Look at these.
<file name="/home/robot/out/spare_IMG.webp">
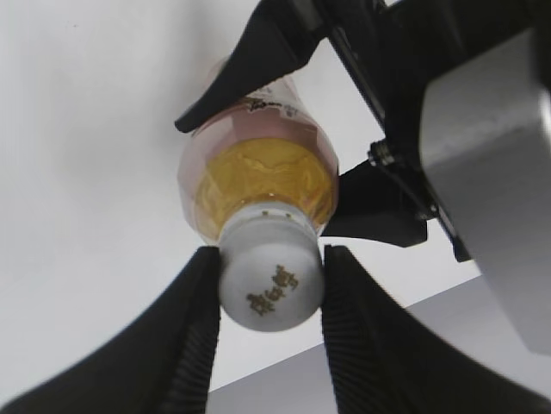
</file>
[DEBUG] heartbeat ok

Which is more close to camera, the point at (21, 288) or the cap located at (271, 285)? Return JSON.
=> {"value": "cap located at (271, 285)"}
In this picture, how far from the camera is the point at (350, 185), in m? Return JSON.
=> {"value_m": 0.18}
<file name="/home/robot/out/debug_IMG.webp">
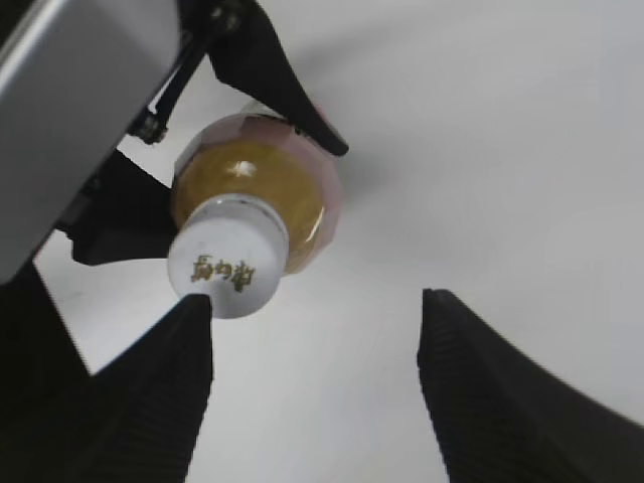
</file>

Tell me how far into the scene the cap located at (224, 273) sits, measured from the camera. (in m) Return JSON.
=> {"value_m": 0.13}
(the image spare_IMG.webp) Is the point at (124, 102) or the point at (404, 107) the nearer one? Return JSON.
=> {"value": "point at (404, 107)"}
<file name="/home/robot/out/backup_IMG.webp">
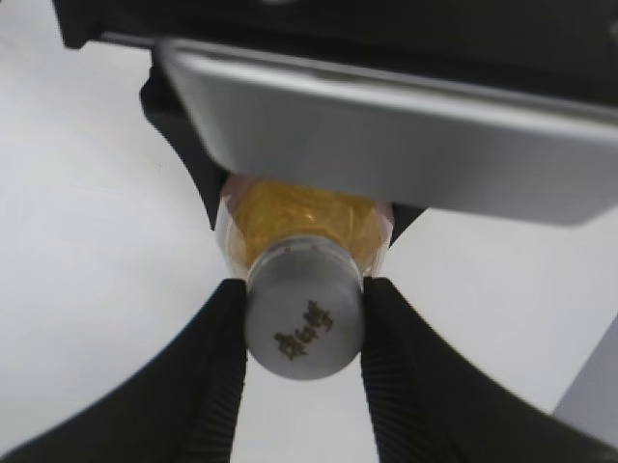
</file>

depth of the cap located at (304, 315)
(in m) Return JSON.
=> {"value_m": 0.10}
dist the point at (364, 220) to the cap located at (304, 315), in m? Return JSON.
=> {"value_m": 0.04}
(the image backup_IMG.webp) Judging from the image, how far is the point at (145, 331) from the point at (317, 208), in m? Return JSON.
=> {"value_m": 0.23}
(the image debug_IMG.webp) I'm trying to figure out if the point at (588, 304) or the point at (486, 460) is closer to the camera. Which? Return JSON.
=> {"value": "point at (486, 460)"}
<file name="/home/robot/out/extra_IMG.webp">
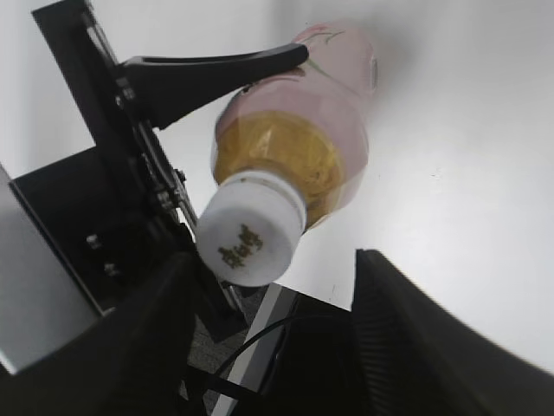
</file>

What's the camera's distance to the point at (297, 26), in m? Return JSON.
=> {"value_m": 0.32}
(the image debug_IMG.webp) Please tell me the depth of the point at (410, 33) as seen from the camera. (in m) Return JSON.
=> {"value_m": 0.36}
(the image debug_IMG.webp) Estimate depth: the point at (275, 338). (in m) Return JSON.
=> {"value_m": 0.35}
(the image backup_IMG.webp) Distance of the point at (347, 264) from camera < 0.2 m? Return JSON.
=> {"value": true}
